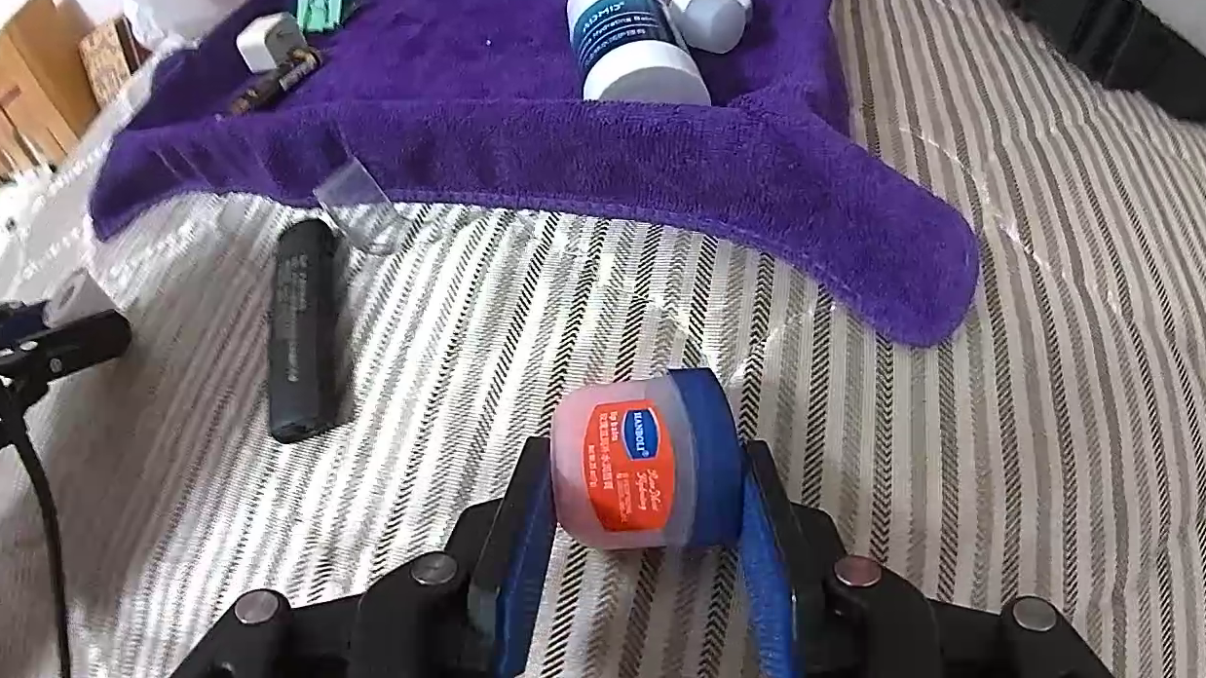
Width-wise, the blue-capped orange-labelled balm tub comes in at 3.6 cm.
In this image, the depth of the purple towel located at [452, 84] is roughly 22.3 cm.
distance from the blue-capped orange-labelled balm tub located at [647, 458] to the purple towel located at [452, 84] is roughly 18.3 cm
The camera sees the blue-capped orange-labelled balm tub at a depth of 10.7 cm.
